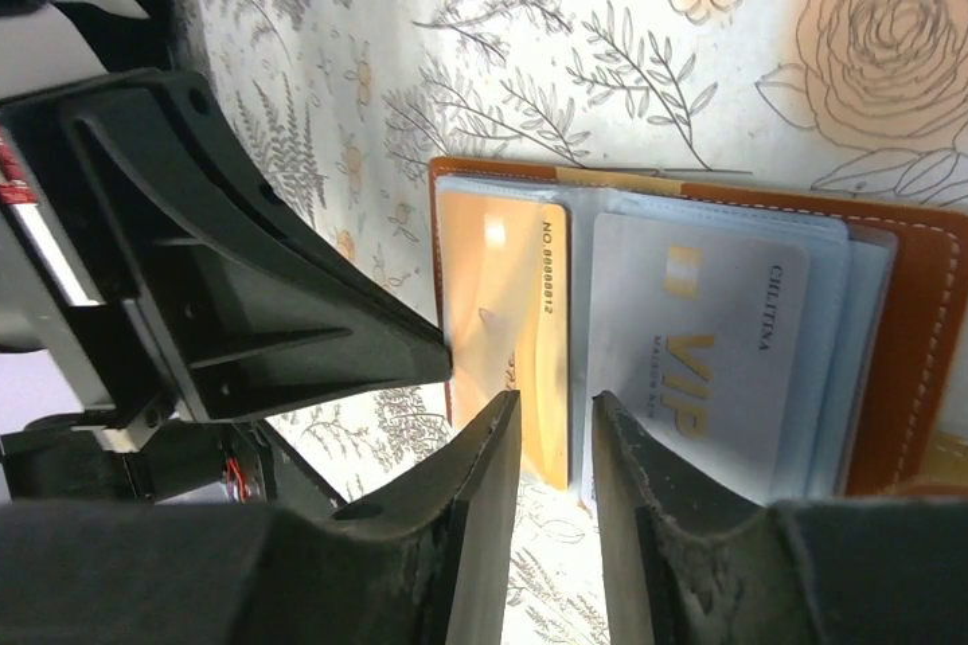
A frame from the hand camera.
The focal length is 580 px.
<question>quick check: the brown card holder near column 910, row 460 left or right of the tool tip
(1) left (2) right</question>
<answer>2</answer>
<question>What's the depth of the brown card holder near column 910, row 460 in this frame?
(1) 2.3 inches (2) 16.5 inches (3) 8.5 inches (4) 4.4 inches</question>
<answer>4</answer>
